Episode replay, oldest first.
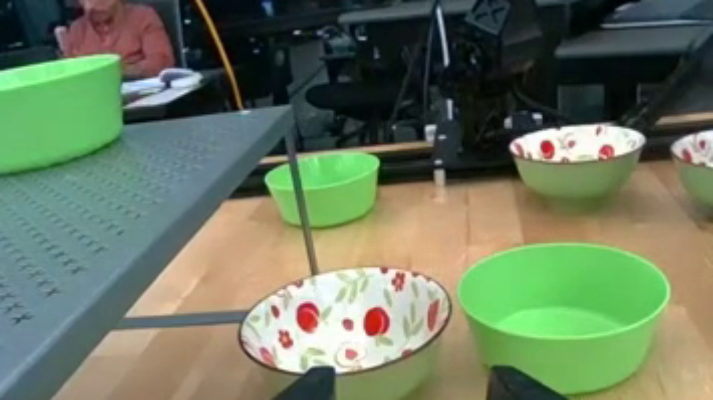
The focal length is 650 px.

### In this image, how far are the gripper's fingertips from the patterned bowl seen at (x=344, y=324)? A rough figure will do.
Approx. 0.32m.

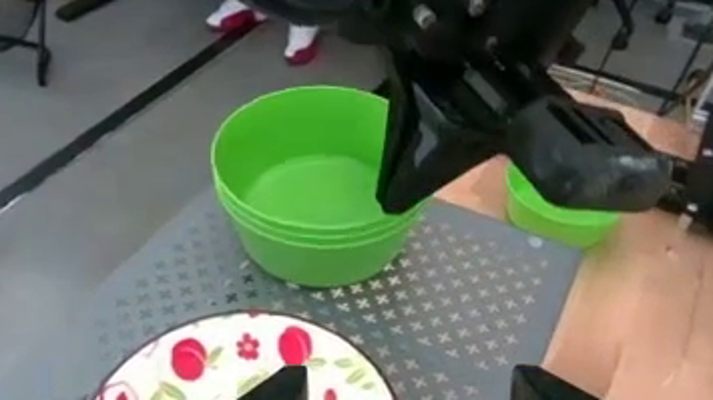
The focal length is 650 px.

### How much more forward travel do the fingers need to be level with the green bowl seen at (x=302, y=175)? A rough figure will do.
Approx. 0.30m.

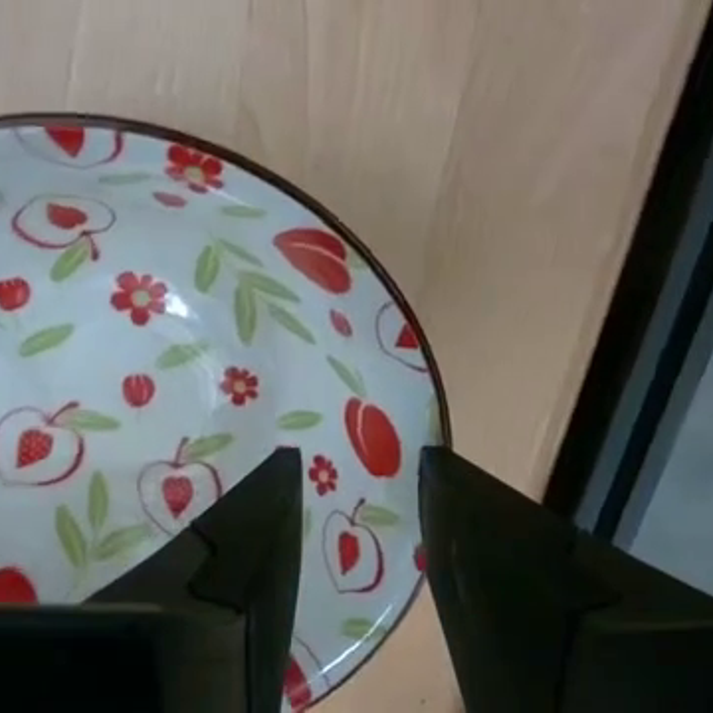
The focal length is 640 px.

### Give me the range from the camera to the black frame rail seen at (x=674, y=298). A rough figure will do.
Approx. 0.15m.

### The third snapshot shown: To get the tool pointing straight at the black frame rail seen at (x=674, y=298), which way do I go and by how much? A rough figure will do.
0.08m right; 0.02m up.

